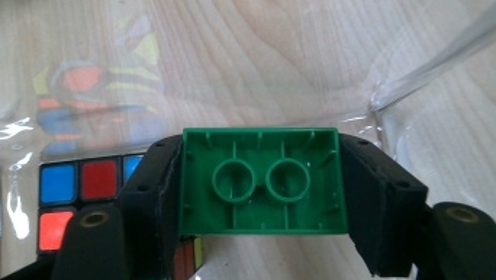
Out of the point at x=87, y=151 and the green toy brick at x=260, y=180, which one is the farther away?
point at x=87, y=151
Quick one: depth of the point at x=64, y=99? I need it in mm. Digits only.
192
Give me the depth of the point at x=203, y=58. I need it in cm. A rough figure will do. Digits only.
19
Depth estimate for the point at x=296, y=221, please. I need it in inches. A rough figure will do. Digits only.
4
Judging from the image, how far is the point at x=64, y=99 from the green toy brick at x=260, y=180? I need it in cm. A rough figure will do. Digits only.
16
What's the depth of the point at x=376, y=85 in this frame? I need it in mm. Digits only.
186
